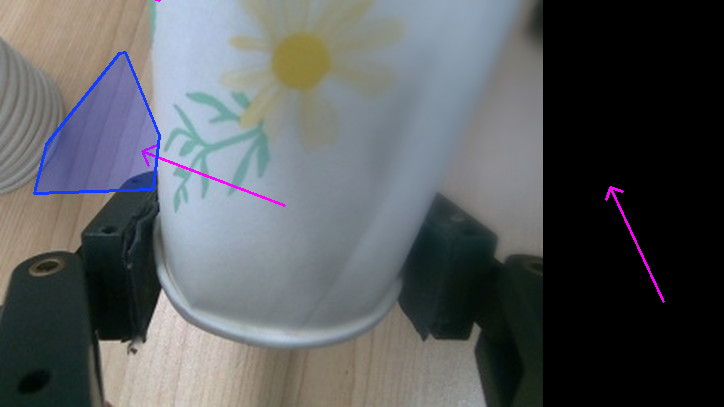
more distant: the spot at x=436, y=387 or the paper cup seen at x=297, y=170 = The spot at x=436, y=387
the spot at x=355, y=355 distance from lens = 14.0 centimeters
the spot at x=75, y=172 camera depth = 17.1 centimeters
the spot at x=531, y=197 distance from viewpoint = 14.8 centimeters
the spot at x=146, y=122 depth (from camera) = 17.3 centimeters
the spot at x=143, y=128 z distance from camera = 17.2 centimeters
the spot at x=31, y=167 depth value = 16.6 centimeters
